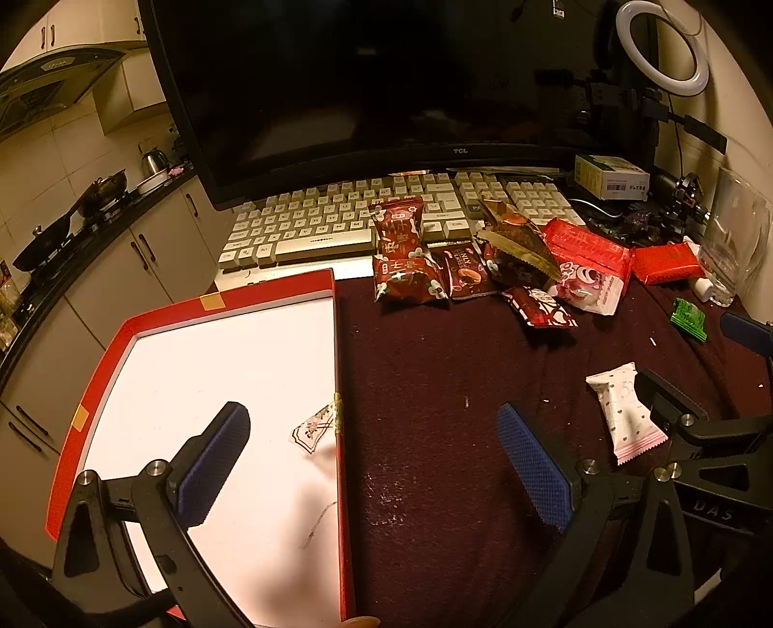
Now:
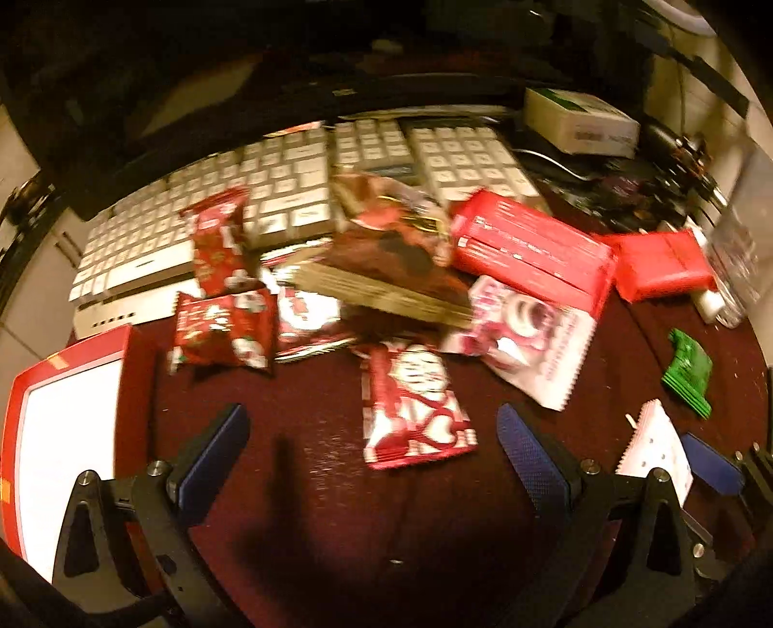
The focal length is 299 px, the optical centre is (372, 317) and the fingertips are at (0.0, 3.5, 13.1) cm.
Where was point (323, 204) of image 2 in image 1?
[464, 219]
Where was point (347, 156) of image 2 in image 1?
[470, 194]
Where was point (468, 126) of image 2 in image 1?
[540, 182]
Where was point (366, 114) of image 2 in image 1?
[471, 168]
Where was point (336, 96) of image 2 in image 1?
[455, 153]
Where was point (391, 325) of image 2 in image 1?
[520, 279]
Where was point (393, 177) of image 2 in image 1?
[511, 206]
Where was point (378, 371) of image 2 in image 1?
[522, 295]
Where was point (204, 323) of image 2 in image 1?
[406, 269]
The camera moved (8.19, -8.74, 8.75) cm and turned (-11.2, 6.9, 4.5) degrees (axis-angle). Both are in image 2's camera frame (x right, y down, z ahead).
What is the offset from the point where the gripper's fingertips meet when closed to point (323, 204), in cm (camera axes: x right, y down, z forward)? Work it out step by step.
Same point in image 1: (464, 219)
Lens distortion: too large to triangulate
Depth by eye ≈ 18.0 cm
Right of the camera ≈ -3.1 cm
Down from the camera ≈ -7.3 cm
From the fingertips = (right, down, depth) − fingertips = (-3.1, -7.3, 18.0) − (0.0, 3.5, 13.1) = (-3.1, -10.8, 4.9) cm
If I closed now, would that point be between the fingertips? no
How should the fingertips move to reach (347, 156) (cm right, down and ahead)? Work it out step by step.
Same point in image 1: (470, 194)
Lens distortion: too large to triangulate
Depth by eye ≈ 20.2 cm
Right of the camera ≈ -1.9 cm
Down from the camera ≈ -12.1 cm
From the fingertips = (right, down, depth) − fingertips = (-1.9, -12.1, 20.2) − (0.0, 3.5, 13.1) = (-1.9, -15.6, 7.1) cm
If I closed now, would that point be between the fingertips? no
